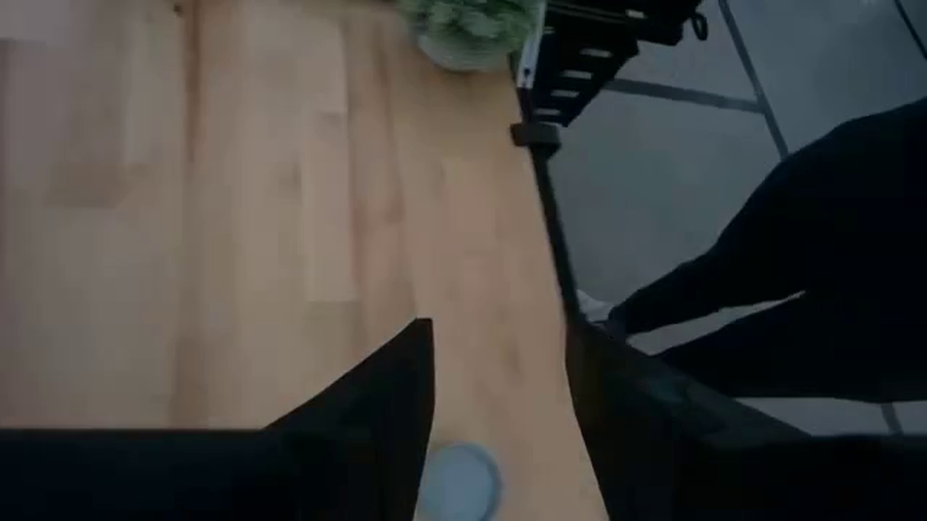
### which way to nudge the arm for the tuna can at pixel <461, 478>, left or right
Left

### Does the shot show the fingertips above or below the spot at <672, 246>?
Below

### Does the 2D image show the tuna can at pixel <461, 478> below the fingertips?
Yes

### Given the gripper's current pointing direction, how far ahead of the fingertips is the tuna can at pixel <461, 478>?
Around 0.185 m

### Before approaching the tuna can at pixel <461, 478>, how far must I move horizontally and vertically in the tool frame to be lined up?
Left by 0.015 m, down by 0.221 m

